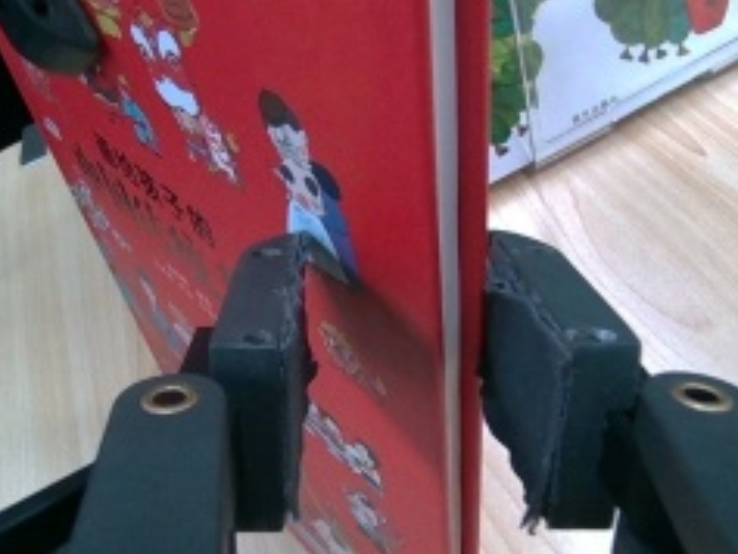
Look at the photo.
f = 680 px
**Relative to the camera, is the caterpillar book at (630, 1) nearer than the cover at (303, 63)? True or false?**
false

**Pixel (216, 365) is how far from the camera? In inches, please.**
2.9 inches

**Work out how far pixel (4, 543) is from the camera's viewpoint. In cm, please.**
6.2 centimeters

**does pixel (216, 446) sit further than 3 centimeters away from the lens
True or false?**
true

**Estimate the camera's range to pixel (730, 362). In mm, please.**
267 millimeters

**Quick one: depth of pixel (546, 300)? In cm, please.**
8.1 centimeters

